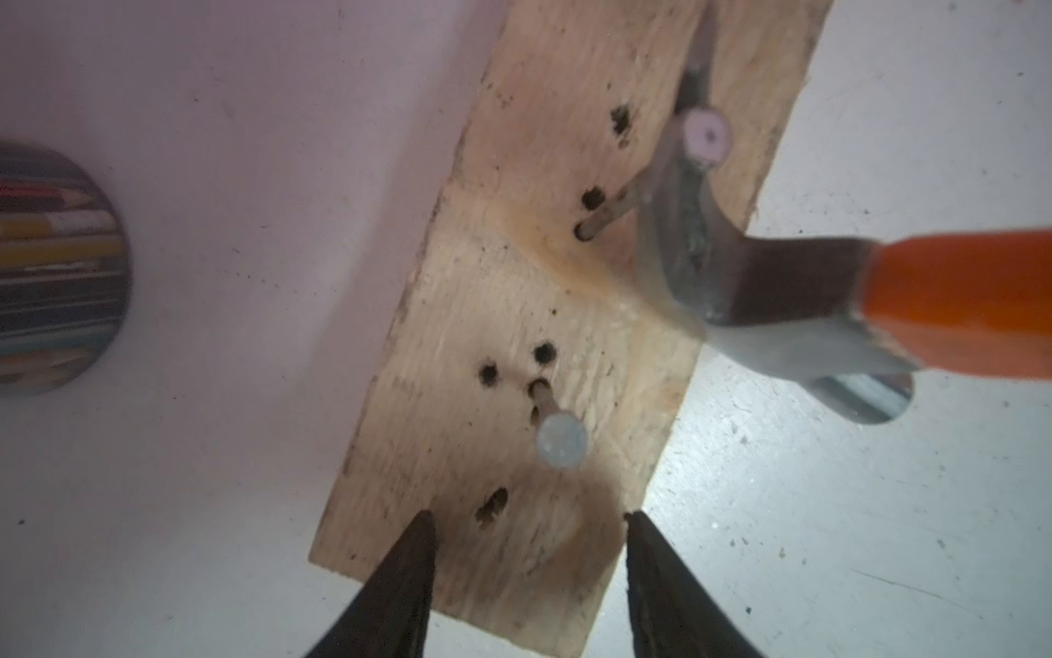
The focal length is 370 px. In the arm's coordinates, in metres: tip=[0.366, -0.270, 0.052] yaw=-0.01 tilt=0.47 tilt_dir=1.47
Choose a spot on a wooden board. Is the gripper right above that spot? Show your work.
Wooden board: pixel (501, 297)
Where the gripper would land: (527, 521)
Error right in the image ≈ -0.007 m
Error up in the image ≈ 0.057 m
Image right, in the arm's axes = (cos(yaw), sin(yaw)) = (cos(-0.01), sin(-0.01)) = (1.000, -0.010)
Image up, in the arm's axes = (-sin(yaw), cos(yaw)) = (0.010, 1.000)
Move = error right × image right + error up × image up = -0.007 × (1.000, -0.010) + 0.057 × (0.010, 1.000) = (-0.006, 0.057) m
Target = tip + move = (0.366, -0.270) + (-0.006, 0.057) = (0.360, -0.213) m
Distance to move = √((-0.006)² + 0.057²) = 0.057 m
Lined up (within 0.02 m)? 0.057 ≥ 0.02, so no
